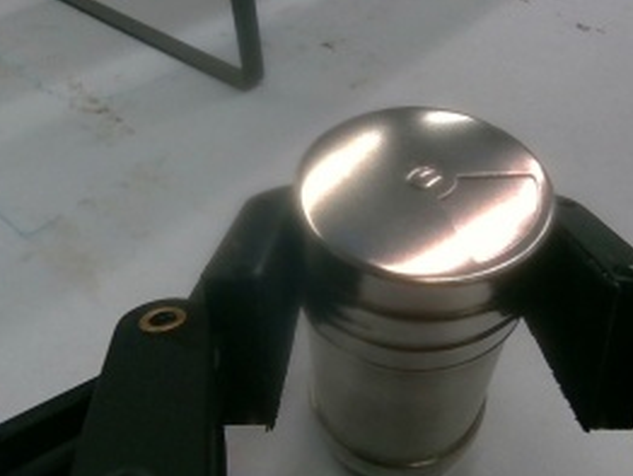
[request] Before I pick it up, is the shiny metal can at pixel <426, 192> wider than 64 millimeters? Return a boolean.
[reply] false
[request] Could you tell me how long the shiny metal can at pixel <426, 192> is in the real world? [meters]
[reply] It measures roughly 0.072 meters.
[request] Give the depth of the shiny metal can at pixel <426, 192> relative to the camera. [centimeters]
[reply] Looks like 8.1 centimeters.
